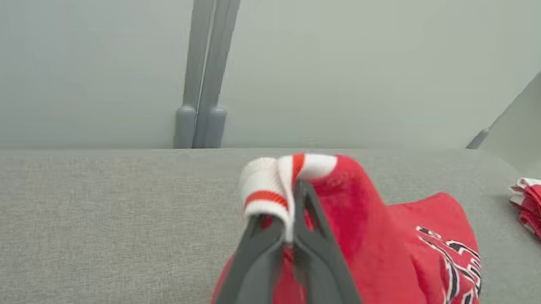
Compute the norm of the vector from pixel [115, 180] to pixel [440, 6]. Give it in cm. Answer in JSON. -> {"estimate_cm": 72.9}
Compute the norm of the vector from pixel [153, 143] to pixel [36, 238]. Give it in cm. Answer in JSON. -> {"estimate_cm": 45.7}
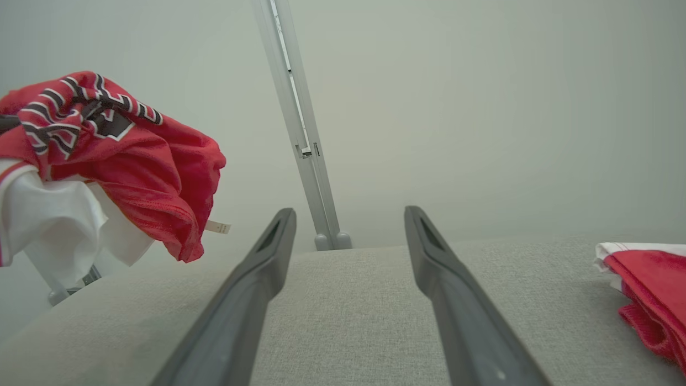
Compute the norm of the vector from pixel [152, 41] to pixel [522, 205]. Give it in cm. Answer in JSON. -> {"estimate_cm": 99.8}
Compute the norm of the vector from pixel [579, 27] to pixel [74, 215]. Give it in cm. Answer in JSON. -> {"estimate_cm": 78.6}
